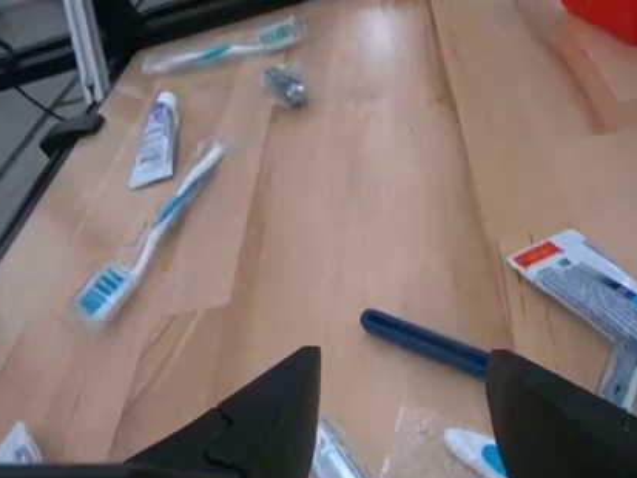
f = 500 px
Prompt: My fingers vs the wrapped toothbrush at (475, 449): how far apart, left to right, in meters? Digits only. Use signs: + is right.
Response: +0.029

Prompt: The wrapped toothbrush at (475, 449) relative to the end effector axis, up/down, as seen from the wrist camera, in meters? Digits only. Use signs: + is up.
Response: -0.065

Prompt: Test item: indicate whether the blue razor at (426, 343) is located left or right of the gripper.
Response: right

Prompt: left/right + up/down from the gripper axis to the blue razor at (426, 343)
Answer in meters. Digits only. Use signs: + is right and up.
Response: +0.015, -0.044

